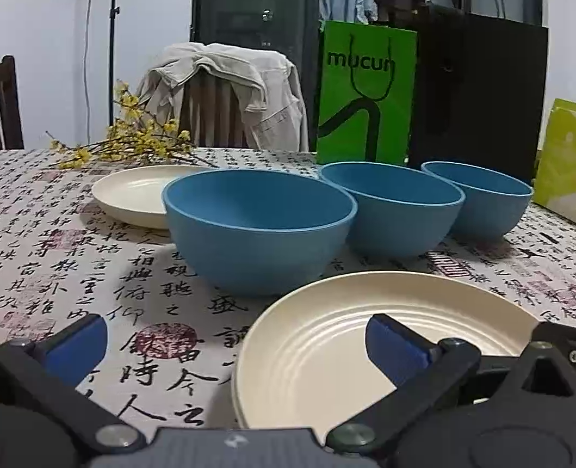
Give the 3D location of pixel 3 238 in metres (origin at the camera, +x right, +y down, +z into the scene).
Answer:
(-0.296, 0.007, 0.352)

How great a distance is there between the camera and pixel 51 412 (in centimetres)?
6.0

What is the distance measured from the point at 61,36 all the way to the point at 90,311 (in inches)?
71.29

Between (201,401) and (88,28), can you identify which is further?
(88,28)

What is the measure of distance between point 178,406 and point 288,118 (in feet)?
4.261

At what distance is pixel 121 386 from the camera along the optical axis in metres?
0.206

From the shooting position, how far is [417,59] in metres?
0.689

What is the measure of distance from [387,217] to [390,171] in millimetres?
139

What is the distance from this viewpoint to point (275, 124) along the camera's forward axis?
1388 millimetres

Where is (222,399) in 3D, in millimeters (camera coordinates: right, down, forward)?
(-34, 92, 212)

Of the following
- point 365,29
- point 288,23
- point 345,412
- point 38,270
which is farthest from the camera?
point 288,23

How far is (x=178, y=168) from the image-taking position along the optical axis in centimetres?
55.9

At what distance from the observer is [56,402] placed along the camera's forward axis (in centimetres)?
6.2

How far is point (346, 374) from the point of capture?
0.750 ft

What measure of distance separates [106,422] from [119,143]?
0.678 m

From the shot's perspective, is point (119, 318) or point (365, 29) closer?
point (119, 318)

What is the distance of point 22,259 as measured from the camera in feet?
1.042

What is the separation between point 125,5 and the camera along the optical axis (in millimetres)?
1615

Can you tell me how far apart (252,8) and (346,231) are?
212.7 centimetres

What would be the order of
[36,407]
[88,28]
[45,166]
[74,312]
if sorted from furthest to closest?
[88,28]
[45,166]
[74,312]
[36,407]

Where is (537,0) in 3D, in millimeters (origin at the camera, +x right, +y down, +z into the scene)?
(1894, -1643, 2192)

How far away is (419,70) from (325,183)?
478 mm

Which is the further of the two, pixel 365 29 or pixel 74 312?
pixel 365 29
